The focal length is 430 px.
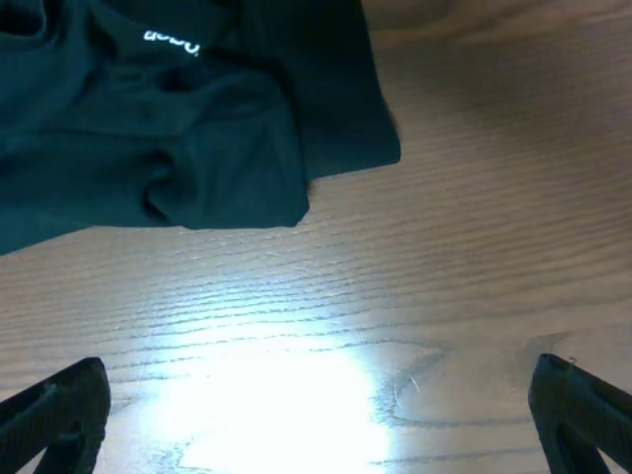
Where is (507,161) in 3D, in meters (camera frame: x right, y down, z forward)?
(0.113, -0.044, 0.250)

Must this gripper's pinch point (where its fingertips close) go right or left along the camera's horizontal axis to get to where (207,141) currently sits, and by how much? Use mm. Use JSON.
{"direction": "left", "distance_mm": 55}

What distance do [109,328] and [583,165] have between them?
0.987ft

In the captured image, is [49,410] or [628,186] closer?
[49,410]

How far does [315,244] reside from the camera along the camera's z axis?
0.255 meters

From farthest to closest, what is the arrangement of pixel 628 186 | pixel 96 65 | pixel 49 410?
pixel 628 186 → pixel 96 65 → pixel 49 410

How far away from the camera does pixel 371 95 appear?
242mm

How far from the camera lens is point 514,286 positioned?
10.16 inches

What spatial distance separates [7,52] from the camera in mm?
231

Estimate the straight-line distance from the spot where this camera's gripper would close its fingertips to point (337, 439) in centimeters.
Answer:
19.8

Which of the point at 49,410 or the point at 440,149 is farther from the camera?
the point at 440,149

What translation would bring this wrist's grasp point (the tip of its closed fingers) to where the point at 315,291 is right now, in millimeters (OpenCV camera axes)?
(0, -1, 163)

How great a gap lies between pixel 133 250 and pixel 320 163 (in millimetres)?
124

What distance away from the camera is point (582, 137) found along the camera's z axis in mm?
248

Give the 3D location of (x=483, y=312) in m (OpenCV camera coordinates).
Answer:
(0.102, 0.046, 0.260)

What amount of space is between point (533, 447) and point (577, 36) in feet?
0.822

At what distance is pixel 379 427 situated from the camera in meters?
0.268

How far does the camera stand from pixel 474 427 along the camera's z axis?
268 millimetres

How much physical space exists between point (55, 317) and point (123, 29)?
0.173 meters

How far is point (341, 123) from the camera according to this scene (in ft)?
0.771

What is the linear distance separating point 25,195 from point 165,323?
0.106 meters

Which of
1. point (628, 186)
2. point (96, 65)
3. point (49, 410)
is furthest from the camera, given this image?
point (628, 186)

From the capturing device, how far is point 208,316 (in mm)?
260

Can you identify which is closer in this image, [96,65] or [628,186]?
[96,65]

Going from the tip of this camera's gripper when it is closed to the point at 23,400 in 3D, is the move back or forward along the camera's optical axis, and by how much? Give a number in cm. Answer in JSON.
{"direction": "back", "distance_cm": 2.3}

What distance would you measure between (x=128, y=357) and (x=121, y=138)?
0.132 metres

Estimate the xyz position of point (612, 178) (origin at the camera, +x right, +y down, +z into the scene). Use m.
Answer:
(0.176, -0.035, 0.251)
